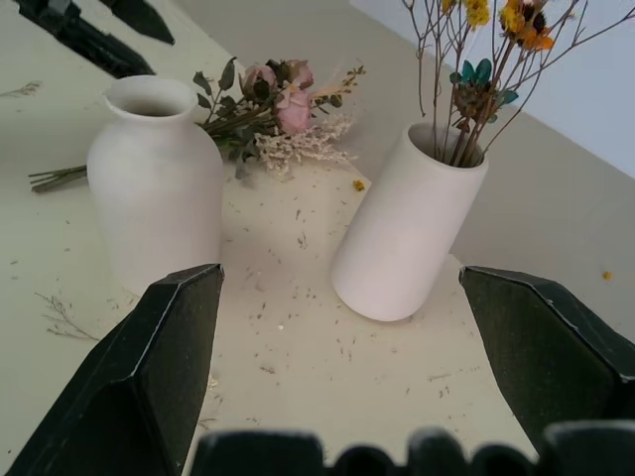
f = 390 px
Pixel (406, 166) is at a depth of 23.4cm.
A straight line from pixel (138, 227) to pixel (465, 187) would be 19.2cm long.
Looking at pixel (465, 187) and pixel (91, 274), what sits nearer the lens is pixel (465, 187).
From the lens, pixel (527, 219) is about 45.6cm away.
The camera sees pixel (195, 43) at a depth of 58.3cm.
